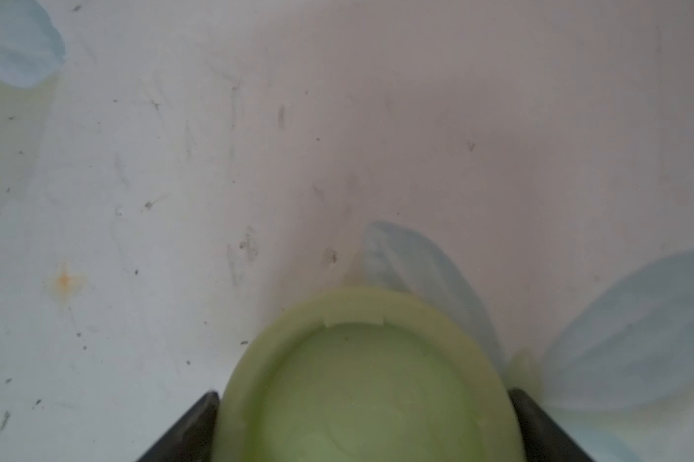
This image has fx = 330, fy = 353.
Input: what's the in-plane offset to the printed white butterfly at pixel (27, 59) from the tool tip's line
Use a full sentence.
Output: To center the printed white butterfly at pixel (27, 59) on the tool axis, the gripper moves 0.127 meters to the left and 0.081 meters up.
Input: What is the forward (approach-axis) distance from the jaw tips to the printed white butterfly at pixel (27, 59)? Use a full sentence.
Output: Looking down the gripper's axis, the fingertips are behind the printed white butterfly at pixel (27, 59) by 0.072 meters.
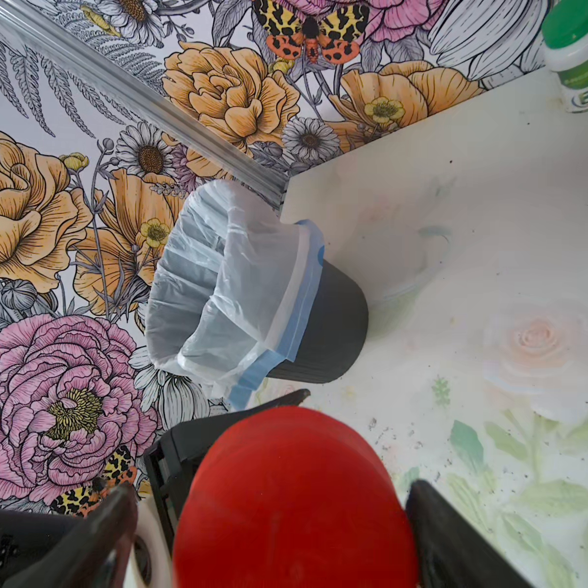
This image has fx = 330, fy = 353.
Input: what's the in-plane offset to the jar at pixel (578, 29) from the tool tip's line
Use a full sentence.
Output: To center the jar at pixel (578, 29) on the tool axis, the gripper moves 0.273 meters to the right and 0.164 meters up.
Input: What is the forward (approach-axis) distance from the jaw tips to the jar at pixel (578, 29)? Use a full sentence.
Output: Looking down the gripper's axis, the fingertips are behind the jar at pixel (578, 29) by 0.309 meters.
